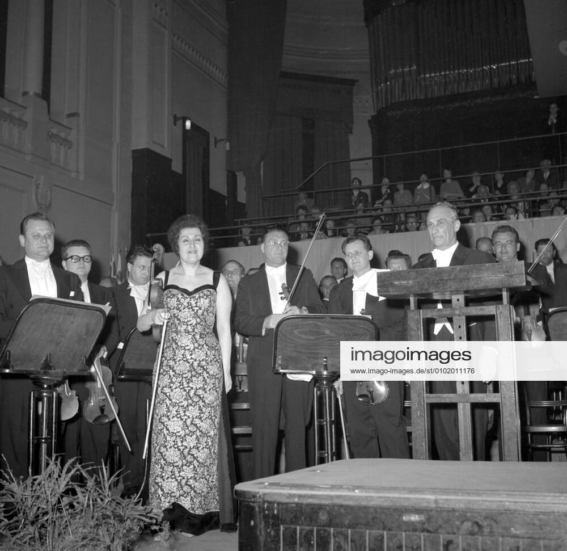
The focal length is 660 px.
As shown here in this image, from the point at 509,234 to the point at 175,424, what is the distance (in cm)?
223

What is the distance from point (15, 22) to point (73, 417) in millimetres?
6530

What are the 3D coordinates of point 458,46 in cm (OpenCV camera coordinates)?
(308, -402, 1170)

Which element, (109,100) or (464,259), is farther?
(109,100)

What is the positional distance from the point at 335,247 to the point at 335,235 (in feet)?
3.25

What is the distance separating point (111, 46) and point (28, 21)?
1.48 meters

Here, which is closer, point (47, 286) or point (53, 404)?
point (53, 404)

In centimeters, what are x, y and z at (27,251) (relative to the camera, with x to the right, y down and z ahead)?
(-121, -12, 315)

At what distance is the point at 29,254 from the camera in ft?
10.4

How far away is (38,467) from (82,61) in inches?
294

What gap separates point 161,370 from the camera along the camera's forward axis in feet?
9.74

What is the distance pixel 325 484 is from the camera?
4.34 ft

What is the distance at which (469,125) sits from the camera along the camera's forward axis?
11234 millimetres

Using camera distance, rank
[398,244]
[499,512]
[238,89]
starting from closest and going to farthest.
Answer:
[499,512], [398,244], [238,89]

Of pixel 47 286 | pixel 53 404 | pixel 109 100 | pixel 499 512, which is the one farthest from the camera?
pixel 109 100

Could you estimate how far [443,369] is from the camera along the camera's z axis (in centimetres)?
213

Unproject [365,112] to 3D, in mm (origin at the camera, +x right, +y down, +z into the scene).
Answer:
(1595, -3180, 12945)

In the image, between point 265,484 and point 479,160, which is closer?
point 265,484

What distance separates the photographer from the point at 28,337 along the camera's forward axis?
7.99 feet

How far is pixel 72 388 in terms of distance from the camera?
356 cm

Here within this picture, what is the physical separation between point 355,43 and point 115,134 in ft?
18.3

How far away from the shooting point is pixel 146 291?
13.8 ft

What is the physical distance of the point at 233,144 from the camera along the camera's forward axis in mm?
11656
